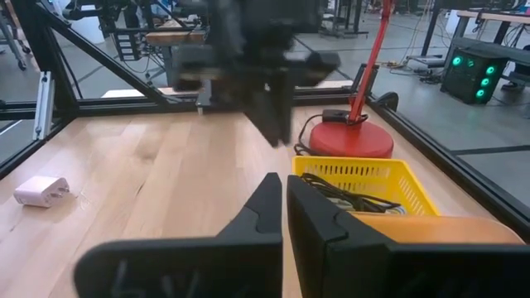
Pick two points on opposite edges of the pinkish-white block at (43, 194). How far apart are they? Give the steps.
Actual span ≈ 4.3 cm
Edge pixels: (42, 207), (45, 176)
Span in pixels = √((45 - 42)² + (207 - 176)²) = 31 px
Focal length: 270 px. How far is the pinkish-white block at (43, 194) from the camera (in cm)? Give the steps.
Distance from the camera = focal length × actual span / span in pixels = 270 × 4.3 / 31 = 37.5 cm
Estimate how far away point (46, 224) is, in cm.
34.2
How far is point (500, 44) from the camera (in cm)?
289.7
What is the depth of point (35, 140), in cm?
52.8
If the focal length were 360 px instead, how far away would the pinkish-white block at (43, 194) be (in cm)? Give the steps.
Distance from the camera = focal length × actual span / span in pixels = 360 × 4.3 / 31 = 49.9 cm
